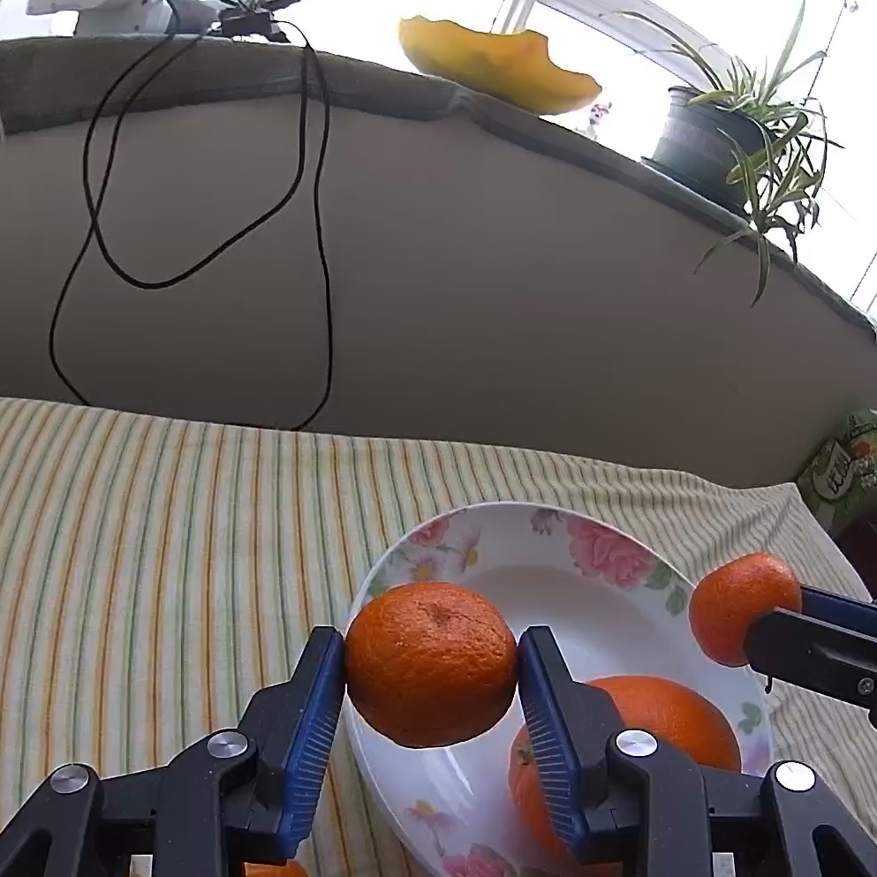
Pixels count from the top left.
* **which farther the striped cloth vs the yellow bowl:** The yellow bowl
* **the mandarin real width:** 4 cm
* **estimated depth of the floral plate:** 22 cm
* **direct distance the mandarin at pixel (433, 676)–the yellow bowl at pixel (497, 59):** 41 cm
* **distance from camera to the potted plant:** 33 cm
